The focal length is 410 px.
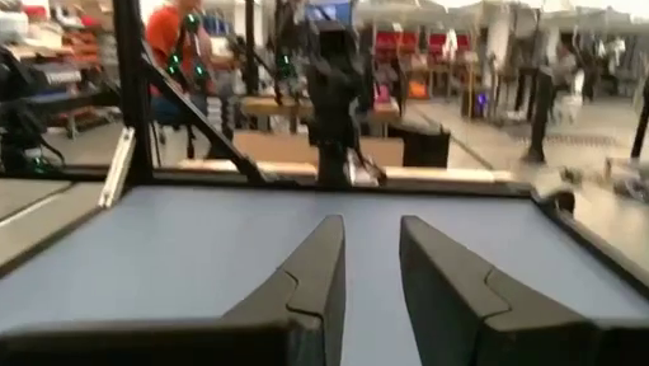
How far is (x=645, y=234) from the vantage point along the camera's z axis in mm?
2831

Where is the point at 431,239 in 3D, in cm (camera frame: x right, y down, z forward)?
(2.3, 1.2, 8.8)

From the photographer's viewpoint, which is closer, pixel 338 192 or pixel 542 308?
pixel 542 308

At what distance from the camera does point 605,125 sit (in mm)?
4584

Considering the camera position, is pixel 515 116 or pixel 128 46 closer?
pixel 128 46

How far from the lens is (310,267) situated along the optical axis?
0.075 m

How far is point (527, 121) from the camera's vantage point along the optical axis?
4695 mm

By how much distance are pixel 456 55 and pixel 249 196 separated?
4.665 meters

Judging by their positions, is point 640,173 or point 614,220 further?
point 640,173

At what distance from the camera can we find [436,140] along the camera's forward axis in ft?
8.234

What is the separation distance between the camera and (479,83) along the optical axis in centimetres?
483.1

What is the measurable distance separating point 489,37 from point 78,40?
15.040 ft

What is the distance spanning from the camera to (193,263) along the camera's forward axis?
0.502 m

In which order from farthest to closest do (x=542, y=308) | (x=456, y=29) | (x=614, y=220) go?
(x=456, y=29), (x=614, y=220), (x=542, y=308)

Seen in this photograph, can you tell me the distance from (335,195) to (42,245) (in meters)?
0.447

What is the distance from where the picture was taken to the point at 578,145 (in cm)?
449.4

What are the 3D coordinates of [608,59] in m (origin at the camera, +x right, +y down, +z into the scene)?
(3.139, -1.364, 4.368)

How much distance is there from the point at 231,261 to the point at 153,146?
1.361 feet

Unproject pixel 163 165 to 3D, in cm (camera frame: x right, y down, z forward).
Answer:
(-33.1, -3.6, 85.0)

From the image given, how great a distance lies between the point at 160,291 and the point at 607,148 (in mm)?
5214

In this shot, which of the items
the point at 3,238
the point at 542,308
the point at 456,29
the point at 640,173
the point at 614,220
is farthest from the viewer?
the point at 456,29

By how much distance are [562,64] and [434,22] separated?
1.509 m

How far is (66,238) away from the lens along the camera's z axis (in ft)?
1.841
